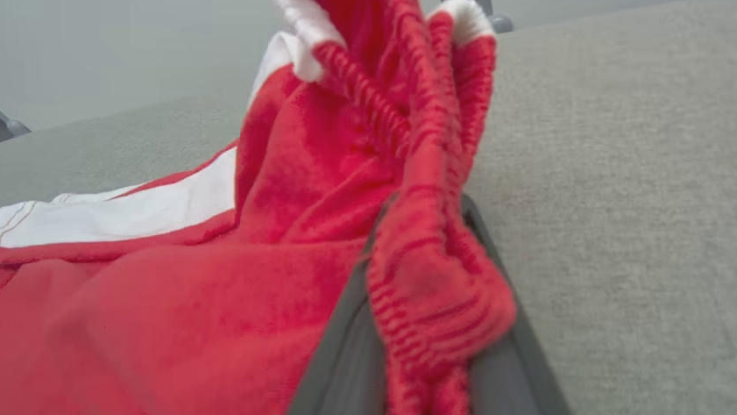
1. Give me the depth of the point at (x=579, y=211).
14.9 centimetres
2. Which one is farther, camera-wise: the point at (x=611, y=30) or the point at (x=719, y=71)?
the point at (x=611, y=30)
3. When you look at this picture and think about how far things are from the camera, which would you say is nearer, the point at (x=26, y=99) or the point at (x=188, y=133)?
the point at (x=188, y=133)
4. Estimate the camera's range to the point at (x=710, y=99).
16.2 centimetres
